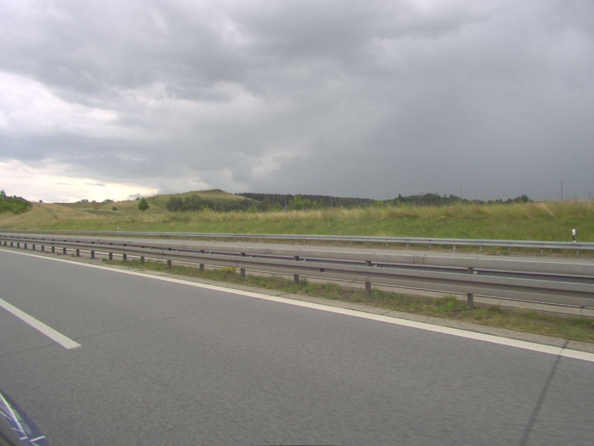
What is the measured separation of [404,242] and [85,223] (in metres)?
60.9

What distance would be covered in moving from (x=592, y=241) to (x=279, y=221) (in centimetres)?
2216

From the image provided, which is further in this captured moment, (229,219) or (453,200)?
(229,219)

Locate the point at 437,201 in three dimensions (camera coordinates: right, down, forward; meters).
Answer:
(9.78, -1.45, 25.56)

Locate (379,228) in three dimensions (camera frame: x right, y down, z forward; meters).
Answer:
(5.61, 0.37, 25.23)

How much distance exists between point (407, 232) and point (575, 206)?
8.83 meters

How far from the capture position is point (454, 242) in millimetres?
19701

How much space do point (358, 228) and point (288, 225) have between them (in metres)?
7.12

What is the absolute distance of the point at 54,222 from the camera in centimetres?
7739

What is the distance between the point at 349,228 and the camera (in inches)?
1057

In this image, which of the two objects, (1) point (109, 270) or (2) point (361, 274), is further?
(1) point (109, 270)

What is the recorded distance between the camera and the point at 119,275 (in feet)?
37.4

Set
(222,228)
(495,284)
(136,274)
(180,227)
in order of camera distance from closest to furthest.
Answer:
(495,284), (136,274), (222,228), (180,227)

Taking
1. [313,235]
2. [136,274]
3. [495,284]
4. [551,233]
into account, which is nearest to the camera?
[495,284]

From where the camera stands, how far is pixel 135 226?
50603mm

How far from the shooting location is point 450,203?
24.2m

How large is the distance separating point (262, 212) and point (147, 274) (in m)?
24.2

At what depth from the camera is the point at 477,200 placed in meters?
23.1

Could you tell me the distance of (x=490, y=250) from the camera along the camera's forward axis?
62.1ft

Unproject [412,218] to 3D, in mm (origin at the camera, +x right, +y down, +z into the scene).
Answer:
(7750, -308, 24777)

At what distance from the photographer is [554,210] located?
65.0 feet

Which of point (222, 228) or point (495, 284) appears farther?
point (222, 228)

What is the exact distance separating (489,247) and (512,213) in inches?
133
